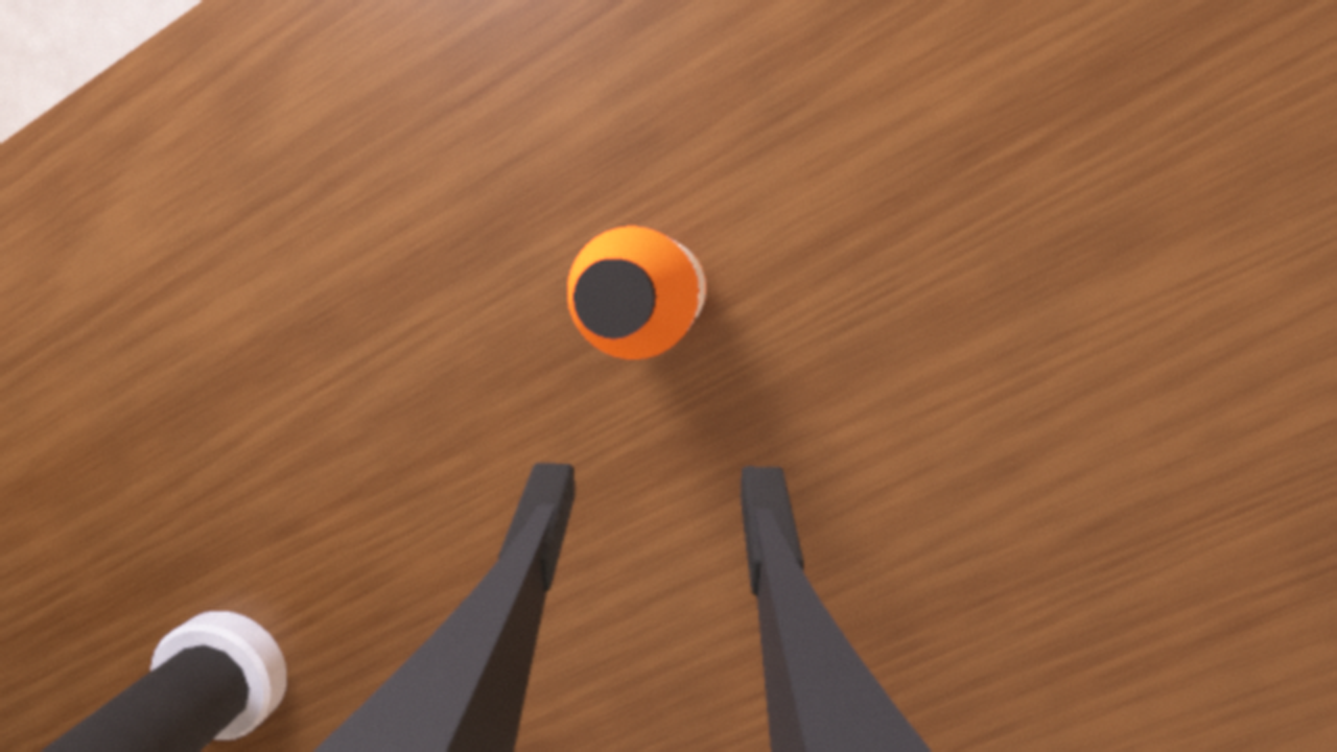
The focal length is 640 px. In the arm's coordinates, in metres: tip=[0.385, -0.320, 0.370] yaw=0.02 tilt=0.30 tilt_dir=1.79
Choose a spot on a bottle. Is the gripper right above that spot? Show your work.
Bottle: pixel (629, 293)
Spot straight below the gripper: (703, 341)
Gap right in the picture ~ -0.022 m
Gap up in the picture ~ 0.034 m
Picture right, in the arm's axes = (cos(yaw), sin(yaw)) = (cos(0.02), sin(0.02)) = (1.000, 0.020)
Picture up, in the arm's axes = (-sin(yaw), cos(yaw)) = (-0.020, 1.000)
Move = gap right * picture right + gap up * picture up = -0.022 * (1.000, 0.020) + 0.034 * (-0.020, 1.000) = (-0.023, 0.034) m
Target = tip + move = (0.385, -0.320) + (-0.023, 0.034) = (0.362, -0.286) m
Length of the move = sqrt((-0.023)**2 + 0.034**2) = 0.041 m
Lined up (within 0.02 m)? 0.041 >= 0.02, so no
